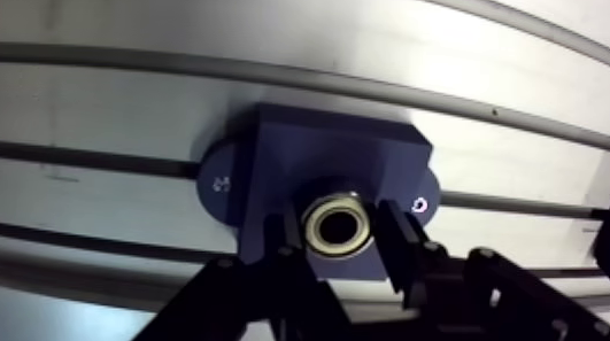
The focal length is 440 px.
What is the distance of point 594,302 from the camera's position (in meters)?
0.293

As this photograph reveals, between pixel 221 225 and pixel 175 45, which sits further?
pixel 221 225

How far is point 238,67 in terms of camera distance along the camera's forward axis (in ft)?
0.612

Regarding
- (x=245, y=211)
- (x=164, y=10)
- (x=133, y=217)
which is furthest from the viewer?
(x=133, y=217)

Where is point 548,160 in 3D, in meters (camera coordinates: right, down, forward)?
(0.141, -0.006, 0.227)

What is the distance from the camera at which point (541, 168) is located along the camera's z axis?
22.9 centimetres

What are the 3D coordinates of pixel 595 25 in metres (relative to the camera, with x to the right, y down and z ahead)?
(0.160, -0.078, 0.193)

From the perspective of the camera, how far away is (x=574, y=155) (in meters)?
0.229

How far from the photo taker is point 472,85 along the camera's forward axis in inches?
7.86

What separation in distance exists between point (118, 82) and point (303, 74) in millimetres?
81

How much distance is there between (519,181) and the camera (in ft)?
0.755

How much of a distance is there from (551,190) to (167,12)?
231 millimetres

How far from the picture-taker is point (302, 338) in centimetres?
9.4

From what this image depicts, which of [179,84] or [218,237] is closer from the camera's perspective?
[179,84]

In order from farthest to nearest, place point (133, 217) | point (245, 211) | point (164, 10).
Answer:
point (133, 217)
point (245, 211)
point (164, 10)

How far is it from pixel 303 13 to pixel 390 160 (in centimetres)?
7.1

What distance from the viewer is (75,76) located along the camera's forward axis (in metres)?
0.171

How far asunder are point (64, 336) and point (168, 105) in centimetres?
15.8

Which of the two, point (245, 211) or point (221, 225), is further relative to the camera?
point (221, 225)

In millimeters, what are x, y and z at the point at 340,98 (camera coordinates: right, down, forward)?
(16, -32, 194)

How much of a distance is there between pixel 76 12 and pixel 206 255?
139mm

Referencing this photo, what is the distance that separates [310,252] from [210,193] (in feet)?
0.170

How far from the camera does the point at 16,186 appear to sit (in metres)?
0.189
